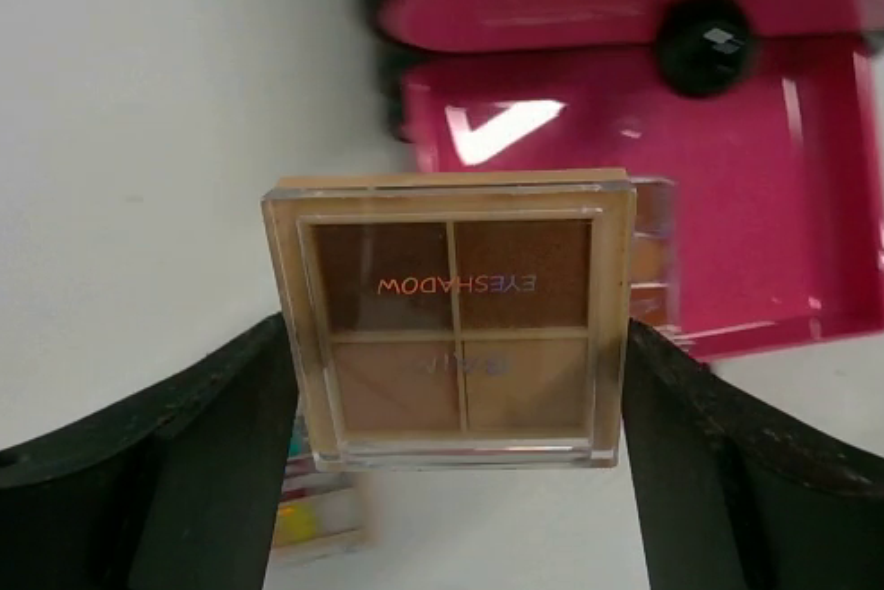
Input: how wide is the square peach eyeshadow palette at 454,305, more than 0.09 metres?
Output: no
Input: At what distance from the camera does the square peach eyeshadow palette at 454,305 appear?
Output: 0.131 metres
